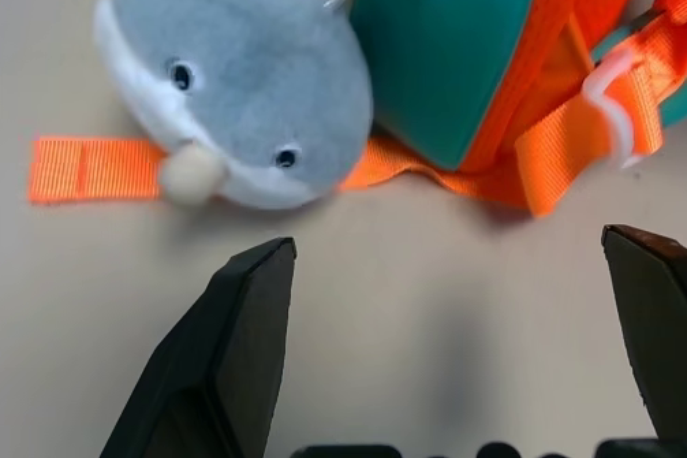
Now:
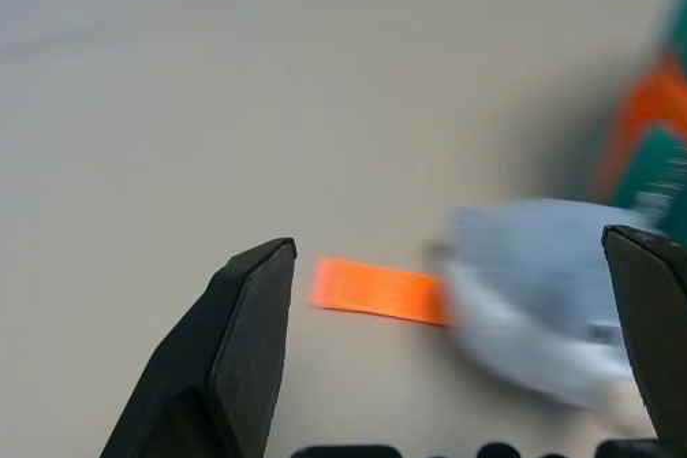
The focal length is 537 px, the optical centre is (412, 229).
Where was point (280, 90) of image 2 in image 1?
out of view
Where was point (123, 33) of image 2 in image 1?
out of view
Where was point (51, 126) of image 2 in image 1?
out of view
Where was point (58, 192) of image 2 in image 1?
out of view
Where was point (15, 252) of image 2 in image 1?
out of view
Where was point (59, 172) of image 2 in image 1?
out of view
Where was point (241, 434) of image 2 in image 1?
on the gripper
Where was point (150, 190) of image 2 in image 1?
out of view
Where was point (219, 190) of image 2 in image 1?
out of view
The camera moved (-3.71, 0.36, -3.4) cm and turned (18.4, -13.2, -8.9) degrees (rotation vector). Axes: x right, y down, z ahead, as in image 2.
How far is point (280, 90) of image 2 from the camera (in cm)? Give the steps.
In image 1: out of view, so can't triangulate
Estimated depth ≈ 32.6 cm
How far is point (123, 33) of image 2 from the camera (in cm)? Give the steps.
In image 1: out of view, so can't triangulate
Estimated depth ≈ 34.6 cm
